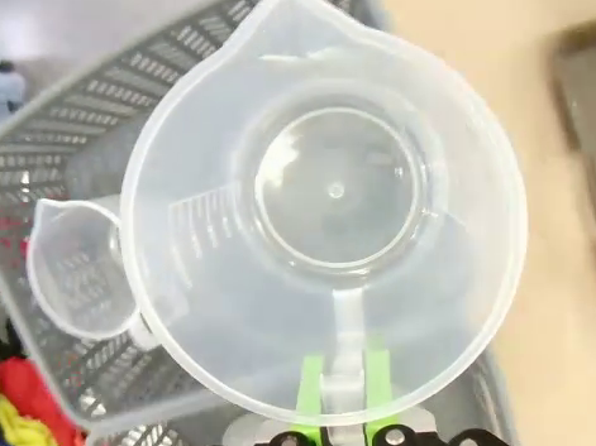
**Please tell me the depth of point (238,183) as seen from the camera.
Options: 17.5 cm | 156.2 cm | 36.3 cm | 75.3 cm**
17.5 cm

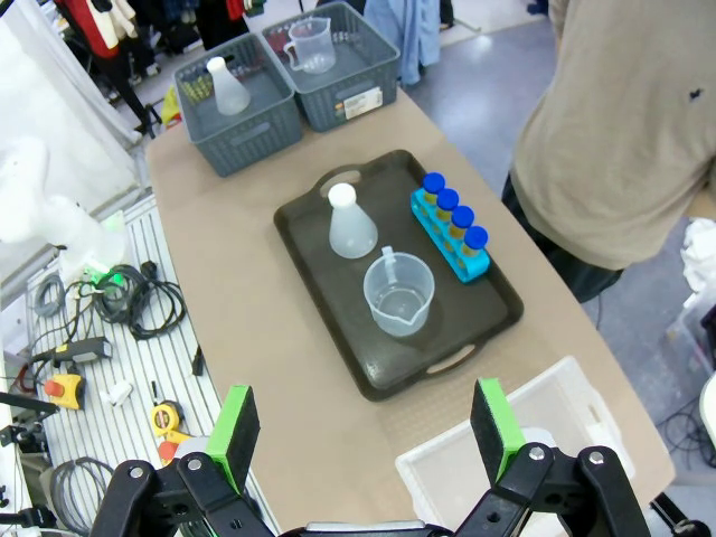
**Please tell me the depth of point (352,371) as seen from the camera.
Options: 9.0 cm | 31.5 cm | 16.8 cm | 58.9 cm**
58.9 cm

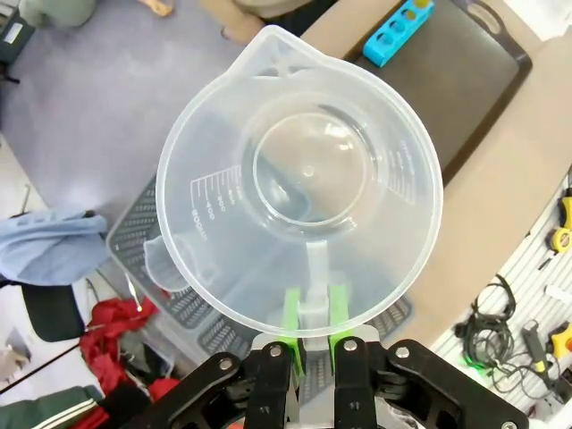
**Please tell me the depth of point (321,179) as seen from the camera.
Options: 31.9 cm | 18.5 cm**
18.5 cm

